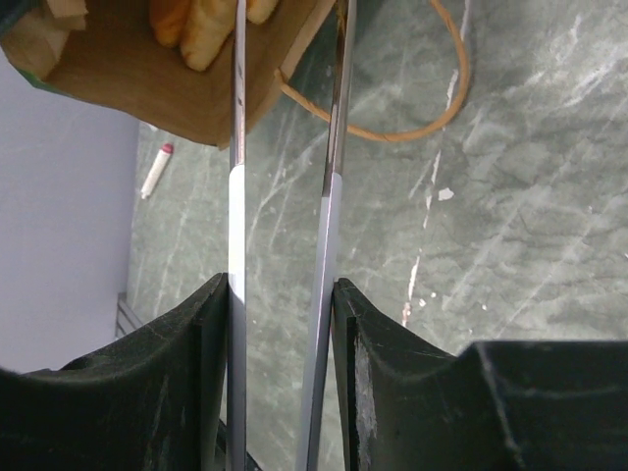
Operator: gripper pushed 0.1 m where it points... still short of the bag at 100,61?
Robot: Yes.
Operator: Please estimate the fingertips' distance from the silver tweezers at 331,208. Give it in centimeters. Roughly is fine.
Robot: Around 3 cm, I'd say.
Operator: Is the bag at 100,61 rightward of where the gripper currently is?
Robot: No.
